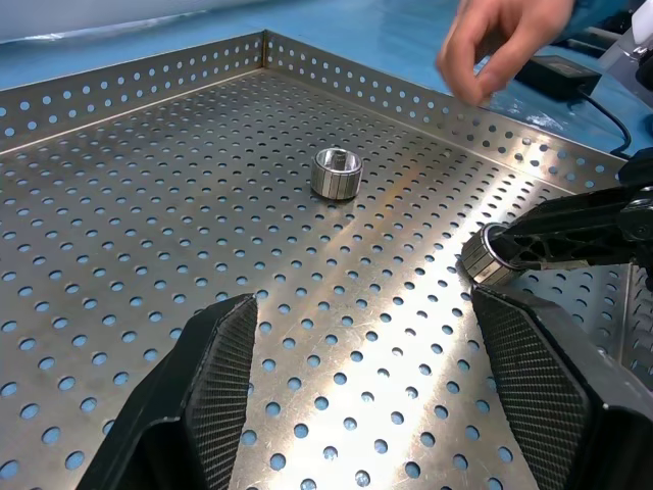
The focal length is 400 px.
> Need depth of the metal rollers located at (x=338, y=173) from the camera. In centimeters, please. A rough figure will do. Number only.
26
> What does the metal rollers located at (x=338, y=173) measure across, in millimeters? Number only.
34
